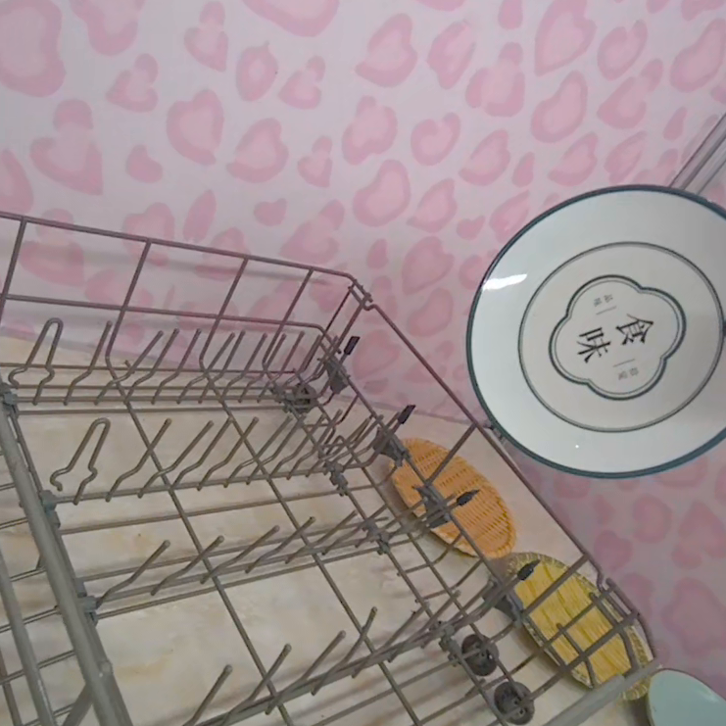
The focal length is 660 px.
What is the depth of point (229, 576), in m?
0.566
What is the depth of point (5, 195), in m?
0.608
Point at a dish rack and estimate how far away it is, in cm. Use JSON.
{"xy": [220, 684], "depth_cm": 46.9}
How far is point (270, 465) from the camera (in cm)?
69.8
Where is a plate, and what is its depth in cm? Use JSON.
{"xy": [612, 381], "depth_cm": 47.5}
